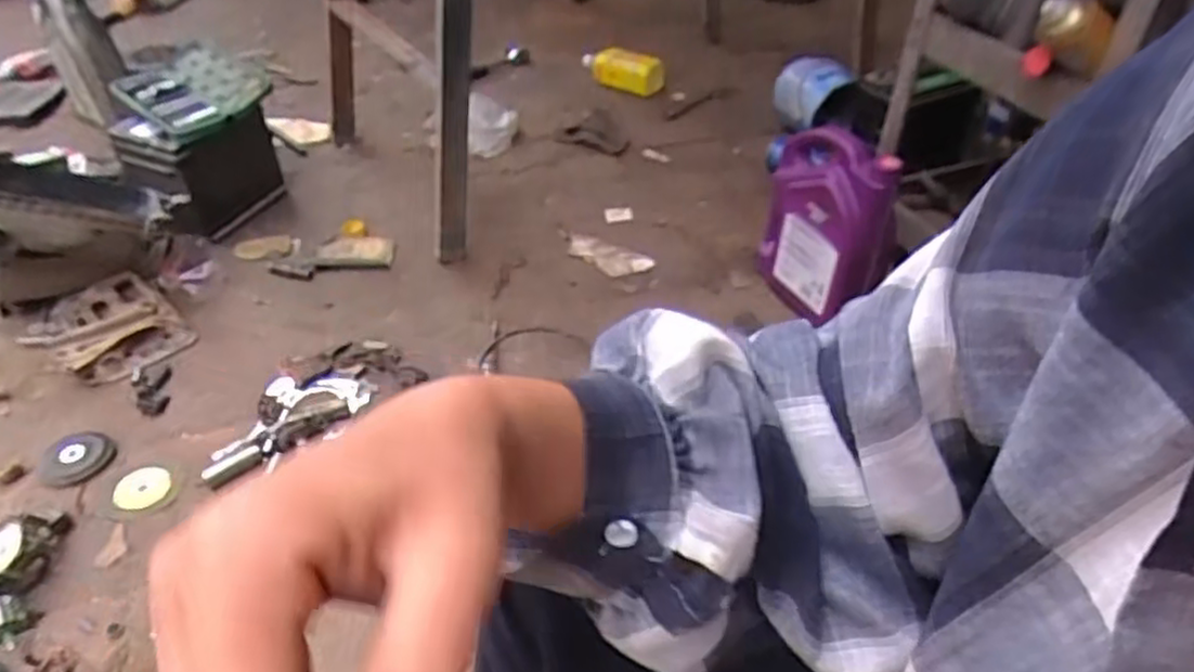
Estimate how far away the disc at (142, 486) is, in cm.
97.5
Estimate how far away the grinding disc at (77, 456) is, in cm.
99.5
